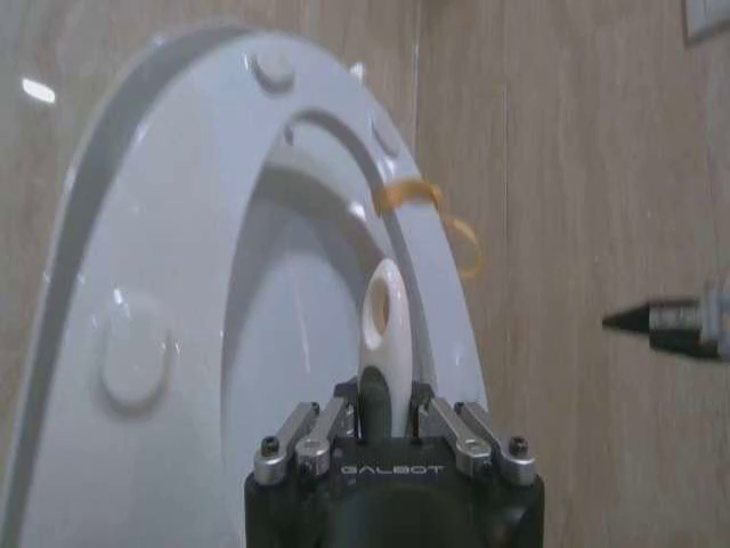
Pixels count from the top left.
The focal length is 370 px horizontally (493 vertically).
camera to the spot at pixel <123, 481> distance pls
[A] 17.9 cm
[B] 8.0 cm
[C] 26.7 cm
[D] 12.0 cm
[A] 17.9 cm

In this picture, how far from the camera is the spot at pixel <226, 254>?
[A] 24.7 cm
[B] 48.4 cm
[A] 24.7 cm

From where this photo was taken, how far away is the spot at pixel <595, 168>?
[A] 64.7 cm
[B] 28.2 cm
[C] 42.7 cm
[A] 64.7 cm

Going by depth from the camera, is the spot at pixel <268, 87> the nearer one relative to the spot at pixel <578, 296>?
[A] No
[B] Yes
[B] Yes

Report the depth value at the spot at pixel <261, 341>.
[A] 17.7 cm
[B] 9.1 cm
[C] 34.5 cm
[C] 34.5 cm

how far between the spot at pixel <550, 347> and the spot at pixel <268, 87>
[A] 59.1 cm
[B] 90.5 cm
[A] 59.1 cm

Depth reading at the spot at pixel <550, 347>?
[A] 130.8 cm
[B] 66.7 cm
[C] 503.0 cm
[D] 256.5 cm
[B] 66.7 cm

